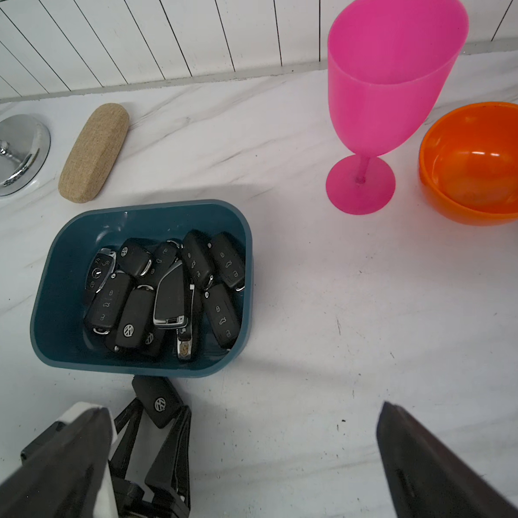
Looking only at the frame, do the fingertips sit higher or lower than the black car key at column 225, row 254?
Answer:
Lower.
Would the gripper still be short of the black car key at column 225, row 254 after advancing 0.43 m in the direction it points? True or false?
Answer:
False.
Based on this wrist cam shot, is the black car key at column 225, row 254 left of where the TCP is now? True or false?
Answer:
True.
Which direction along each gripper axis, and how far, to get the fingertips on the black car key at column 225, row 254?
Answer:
0.025 m left, 0.056 m down, 0.236 m forward.
